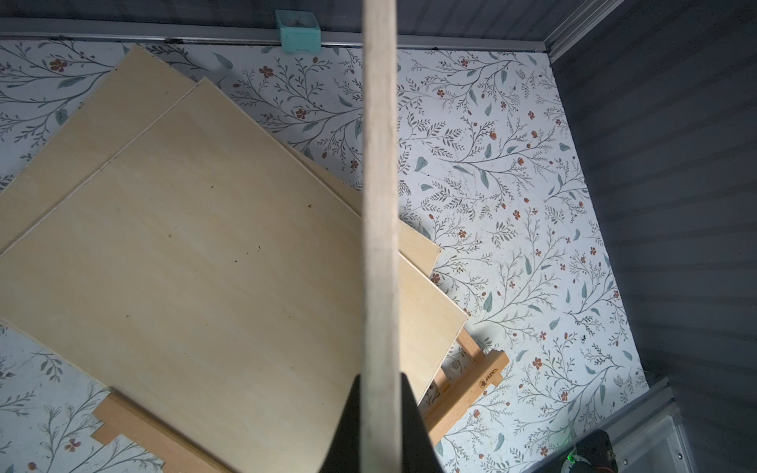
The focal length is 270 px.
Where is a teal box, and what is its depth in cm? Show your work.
Location: (298, 27)
Edges: (278, 31), (320, 31)
Apparent size = 320 − 278 = 42 px
True size ≈ 6.0 cm
Distance from the camera = focal length × true size ÷ apparent size = 270 × 6.0 ÷ 42 = 38.6 cm
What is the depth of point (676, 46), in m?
0.450
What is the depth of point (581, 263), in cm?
53.0
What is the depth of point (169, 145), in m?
0.237
